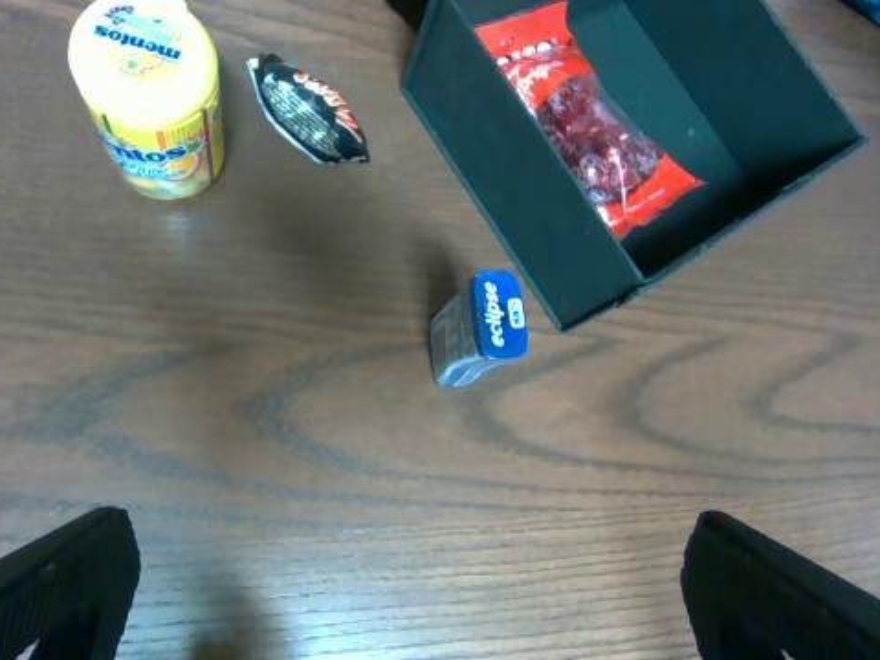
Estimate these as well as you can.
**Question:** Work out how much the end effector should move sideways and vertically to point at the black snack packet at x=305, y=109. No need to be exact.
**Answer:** Left: 6 centimeters, then up: 4 centimeters

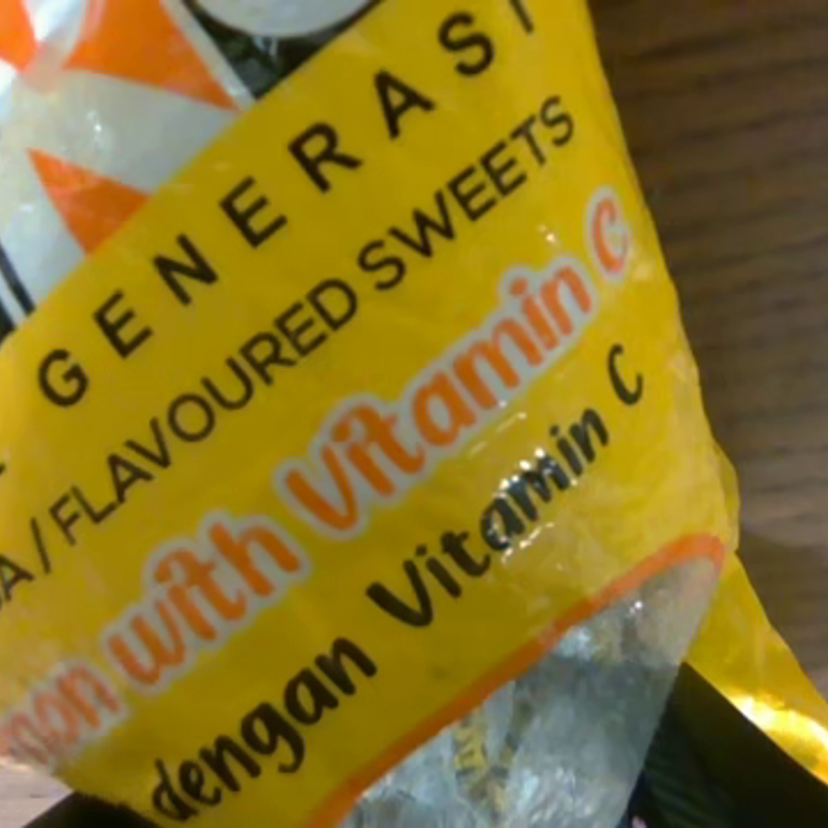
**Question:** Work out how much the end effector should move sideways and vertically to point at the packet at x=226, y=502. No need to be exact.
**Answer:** Left: 2 centimeters, then up: 4 centimeters

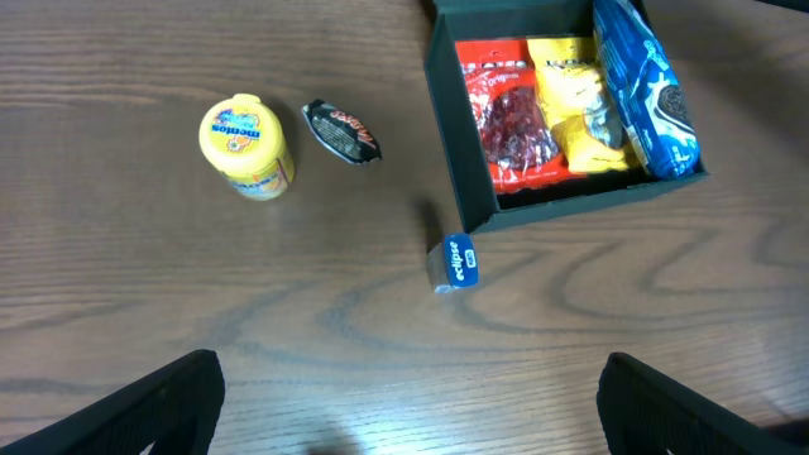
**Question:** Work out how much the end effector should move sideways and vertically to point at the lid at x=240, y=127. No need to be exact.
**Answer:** Left: 12 centimeters, then up: 1 centimeter

